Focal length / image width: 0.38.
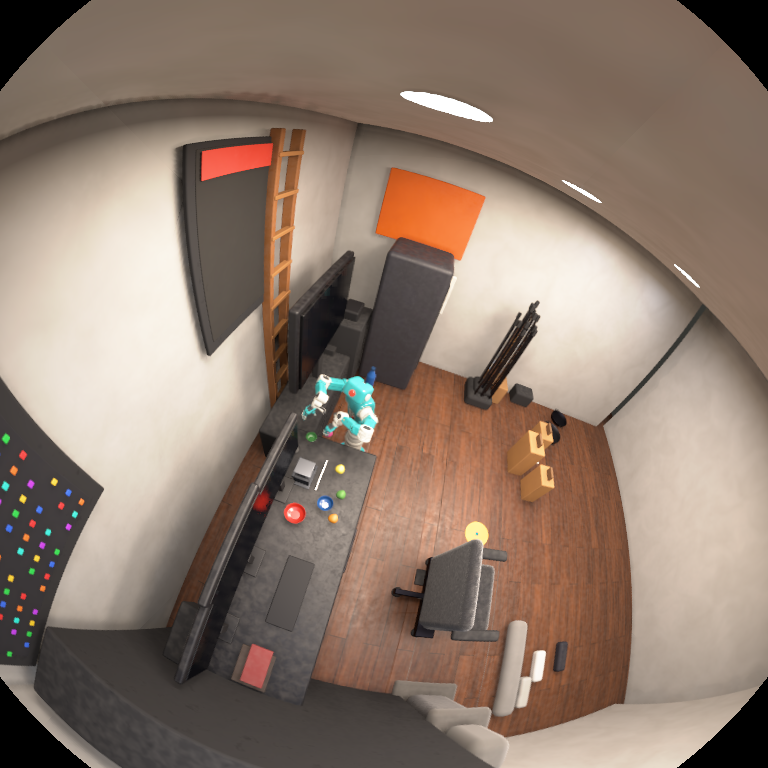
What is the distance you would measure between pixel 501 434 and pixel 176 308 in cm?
350.1

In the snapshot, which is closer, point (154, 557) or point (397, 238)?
point (154, 557)

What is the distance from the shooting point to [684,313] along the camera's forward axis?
226.1cm

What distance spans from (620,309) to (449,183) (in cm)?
247.7

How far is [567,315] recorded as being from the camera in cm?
292.2

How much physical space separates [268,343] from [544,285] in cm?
286.4

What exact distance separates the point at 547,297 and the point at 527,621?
342.6 centimetres

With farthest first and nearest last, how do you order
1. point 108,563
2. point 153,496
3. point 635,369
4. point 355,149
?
point 635,369 → point 355,149 → point 153,496 → point 108,563

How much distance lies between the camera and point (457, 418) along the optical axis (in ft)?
11.214

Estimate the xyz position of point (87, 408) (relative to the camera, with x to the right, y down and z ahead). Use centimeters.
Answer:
(-111.0, 9.2, 68.1)

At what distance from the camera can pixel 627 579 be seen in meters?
2.188

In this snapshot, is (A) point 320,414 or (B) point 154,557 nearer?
(B) point 154,557

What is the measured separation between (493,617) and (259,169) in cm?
368.2

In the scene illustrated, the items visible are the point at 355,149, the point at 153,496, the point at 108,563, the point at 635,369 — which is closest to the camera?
the point at 108,563

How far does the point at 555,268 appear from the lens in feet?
8.529

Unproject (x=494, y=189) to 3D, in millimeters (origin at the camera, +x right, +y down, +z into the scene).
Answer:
(1066, -1876, 2233)

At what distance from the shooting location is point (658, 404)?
9.426ft

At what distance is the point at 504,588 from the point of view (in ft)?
6.919

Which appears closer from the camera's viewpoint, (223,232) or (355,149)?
(223,232)

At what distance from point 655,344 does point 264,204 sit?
4606mm

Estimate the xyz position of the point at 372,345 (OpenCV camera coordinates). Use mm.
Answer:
(-124, -414, 3114)

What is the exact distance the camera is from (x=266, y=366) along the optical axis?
2.297 m

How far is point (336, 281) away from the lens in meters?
2.055
